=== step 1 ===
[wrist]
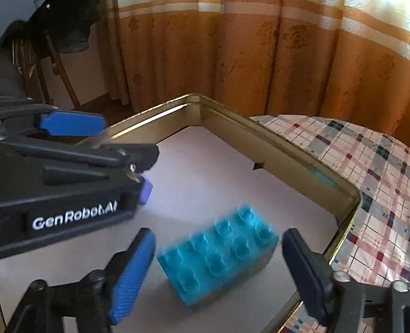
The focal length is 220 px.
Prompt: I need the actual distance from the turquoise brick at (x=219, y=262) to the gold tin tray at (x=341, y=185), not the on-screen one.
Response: ~105mm

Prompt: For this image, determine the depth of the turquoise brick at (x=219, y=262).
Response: ~103mm

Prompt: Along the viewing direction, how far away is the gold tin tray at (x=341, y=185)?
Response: ~139mm

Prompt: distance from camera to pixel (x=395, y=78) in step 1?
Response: ~330mm

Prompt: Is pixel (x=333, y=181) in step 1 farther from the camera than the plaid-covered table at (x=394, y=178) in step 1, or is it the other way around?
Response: the plaid-covered table at (x=394, y=178) in step 1

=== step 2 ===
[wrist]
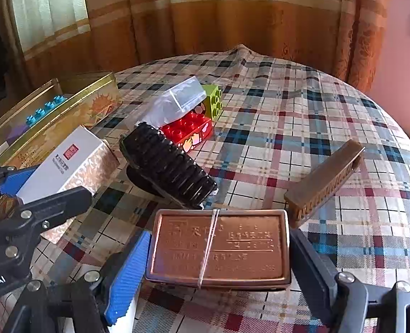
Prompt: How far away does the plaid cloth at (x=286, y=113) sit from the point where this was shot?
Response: ~235mm

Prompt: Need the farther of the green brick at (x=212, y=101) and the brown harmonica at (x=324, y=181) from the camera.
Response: the green brick

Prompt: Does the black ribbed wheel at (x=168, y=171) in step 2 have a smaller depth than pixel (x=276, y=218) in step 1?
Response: yep

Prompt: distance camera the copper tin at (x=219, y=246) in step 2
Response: ~105mm

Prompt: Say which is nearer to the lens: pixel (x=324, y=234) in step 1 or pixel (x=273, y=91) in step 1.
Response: pixel (x=324, y=234) in step 1

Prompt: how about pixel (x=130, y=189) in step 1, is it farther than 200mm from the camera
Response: nope

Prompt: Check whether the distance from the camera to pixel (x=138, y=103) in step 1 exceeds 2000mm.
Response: nope

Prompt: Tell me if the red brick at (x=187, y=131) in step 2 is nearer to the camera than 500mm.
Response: yep

